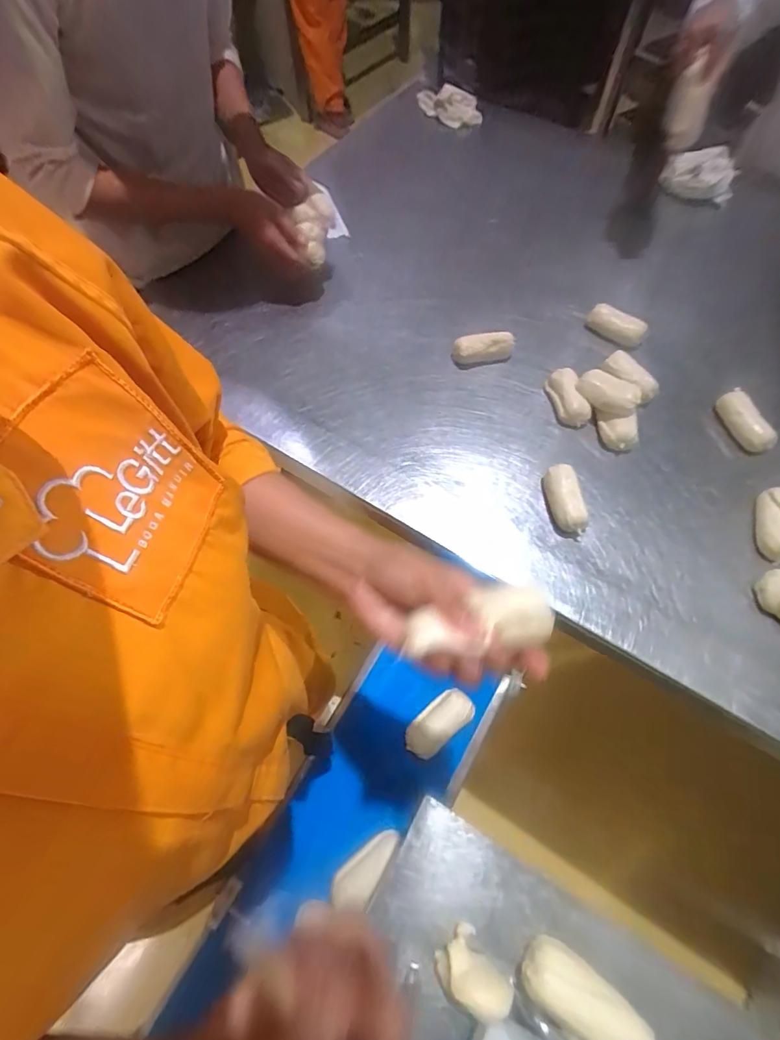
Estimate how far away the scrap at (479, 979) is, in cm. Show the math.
Opposite edges: (447, 942), (503, 1021)
Physical size ≈ 6.9 cm
Apparent size = √((503 − 447)² + (1021 − 942)²) = 97 px
Focal length ≈ 460 px
Depth = focal length × physical size ÷ apparent size = 460 × 6.9 ÷ 97 = 32.7 cm
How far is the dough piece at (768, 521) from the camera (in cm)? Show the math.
Opposite edges: (769, 488), (769, 562)
Physical size ≈ 9.2 cm
Apparent size = 562 − 488 = 74 px
Depth = focal length × physical size ÷ apparent size = 460 × 9.2 ÷ 74 = 57.2 cm
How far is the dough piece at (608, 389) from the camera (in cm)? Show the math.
Opposite edges: (577, 381), (637, 408)
Physical size ≈ 8.9 cm
Apparent size = √((637 − 577)² + (408 − 381)²) = 66 px
Depth = focal length × physical size ÷ apparent size = 460 × 8.9 ÷ 66 = 62.0 cm
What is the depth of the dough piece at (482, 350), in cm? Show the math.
Opposite edges: (451, 354), (514, 344)
Physical size ≈ 10.0 cm
Apparent size = √((514 − 451)² + (354 − 344)²) = 64 px
Depth = focal length × physical size ÷ apparent size = 460 × 10.0 ÷ 64 = 71.9 cm
